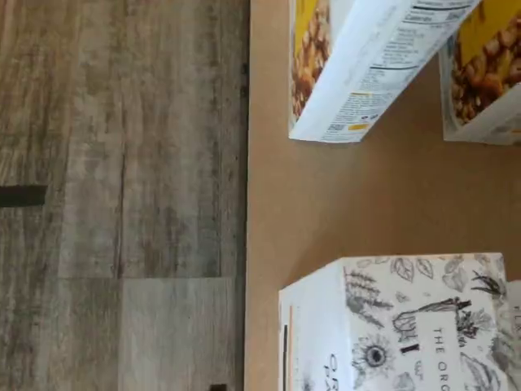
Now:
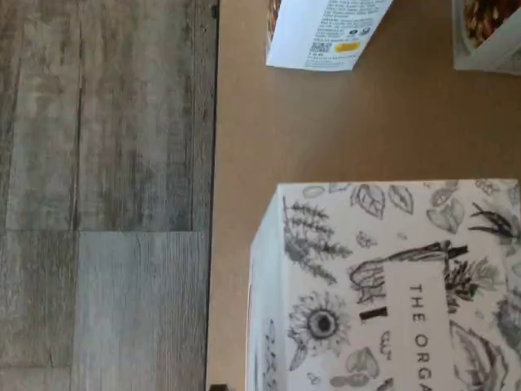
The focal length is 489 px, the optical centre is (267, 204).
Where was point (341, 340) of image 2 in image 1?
[388, 367]
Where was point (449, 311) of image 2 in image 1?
[460, 346]
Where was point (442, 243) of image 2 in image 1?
[453, 298]
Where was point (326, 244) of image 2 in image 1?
[375, 300]
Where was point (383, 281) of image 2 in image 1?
[415, 326]
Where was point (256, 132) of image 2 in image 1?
[281, 194]
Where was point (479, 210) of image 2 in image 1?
[477, 275]
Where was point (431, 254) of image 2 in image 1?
[446, 306]
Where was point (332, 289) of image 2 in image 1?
[381, 332]
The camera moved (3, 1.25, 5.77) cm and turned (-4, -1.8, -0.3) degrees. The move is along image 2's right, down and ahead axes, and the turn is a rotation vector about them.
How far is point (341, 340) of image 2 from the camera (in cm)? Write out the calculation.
In image 1: (388, 367)
Lens distortion: small
Corrected for the turn = (388, 367) rotated by (4, 1.8, 0.3) degrees = (401, 332)
Parallax in x = 401 - 341 = 60 px
Pixels from centre = 401 - 267 = 134 px
Depth = (focal length · move right - pixels from centre · move ahead) / parallax = (489 · 3 - 134 · 5.77) / 60 = (1467 - 773.18) / 60 = 693.82 / 60 = 11.6 cm
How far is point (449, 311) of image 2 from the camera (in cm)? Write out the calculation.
In image 1: (460, 346)
Lens distortion: small
Corrected for the turn = (460, 346) rotated by (4, 1.8, 0.3) degrees = (474, 312)
Parallax in x = 474 - 449 = 25 px
Pixels from centre = 474 - 267 = 207 px
Depth = (focal length · move right - pixels from centre · move ahead) / parallax = (489 · 3 - 207 · 5.77) / 25 = (1467 - 1194.39) / 25 = 272.61 / 25 = 10.9 cm
